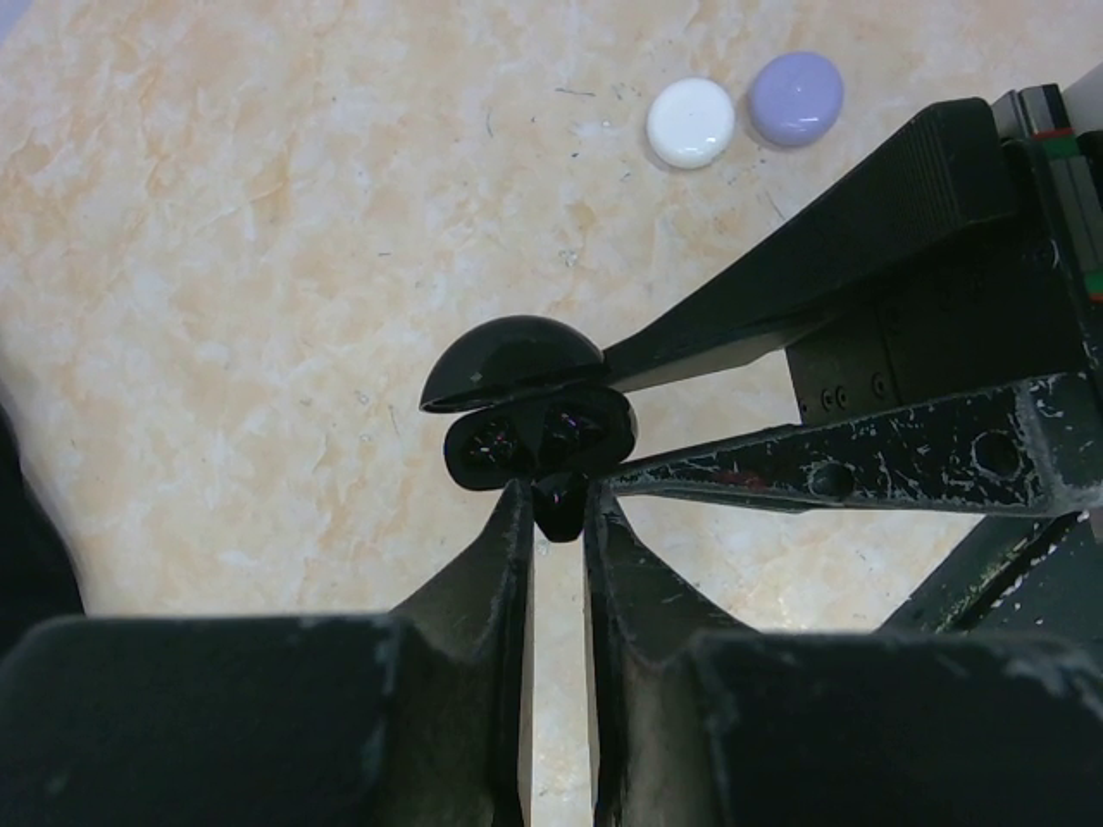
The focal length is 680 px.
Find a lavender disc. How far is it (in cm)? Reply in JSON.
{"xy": [793, 97], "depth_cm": 36.1}
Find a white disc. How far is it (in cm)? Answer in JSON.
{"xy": [690, 121], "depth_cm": 37.3}
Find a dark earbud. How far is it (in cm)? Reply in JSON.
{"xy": [555, 514], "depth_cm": 14.8}
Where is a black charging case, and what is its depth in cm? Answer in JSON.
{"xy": [526, 405], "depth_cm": 16.3}
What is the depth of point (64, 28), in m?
0.475
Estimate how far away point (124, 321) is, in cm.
45.5
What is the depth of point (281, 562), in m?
0.425
